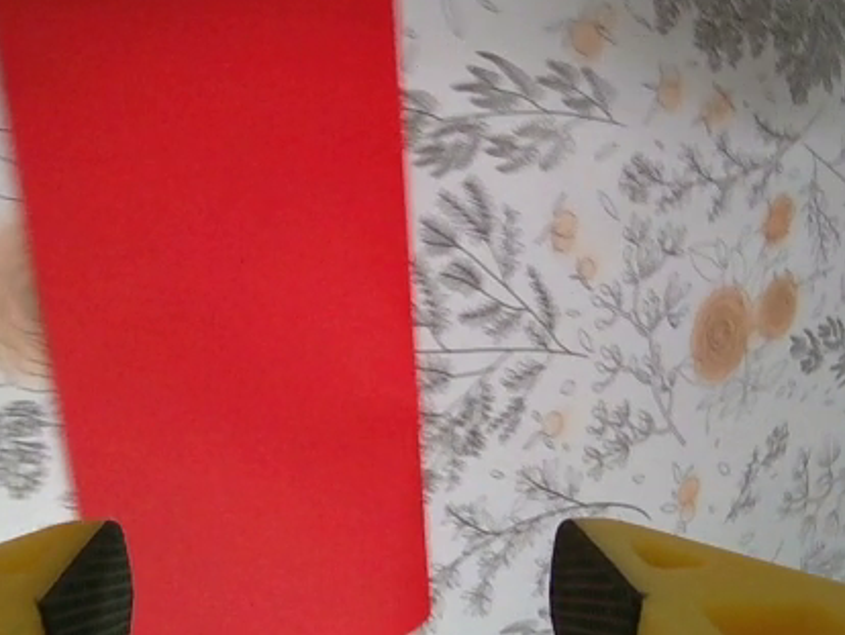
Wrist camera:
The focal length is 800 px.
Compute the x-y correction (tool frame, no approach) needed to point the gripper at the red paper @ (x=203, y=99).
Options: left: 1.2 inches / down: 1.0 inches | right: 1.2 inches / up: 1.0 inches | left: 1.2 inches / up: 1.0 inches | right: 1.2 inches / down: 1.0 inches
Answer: left: 1.2 inches / up: 1.0 inches
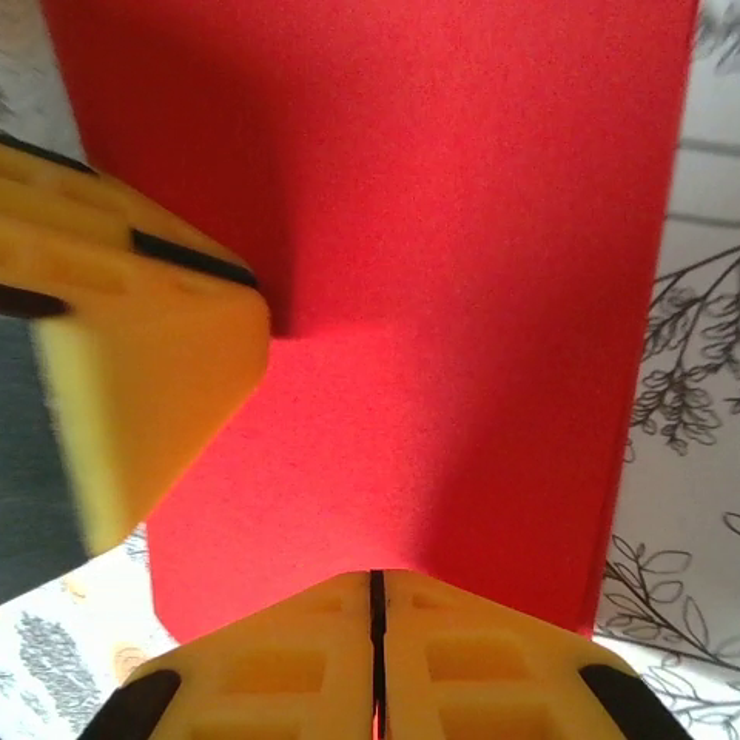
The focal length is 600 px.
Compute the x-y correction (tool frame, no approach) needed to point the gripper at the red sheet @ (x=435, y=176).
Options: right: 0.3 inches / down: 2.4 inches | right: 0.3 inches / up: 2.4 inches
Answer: right: 0.3 inches / up: 2.4 inches
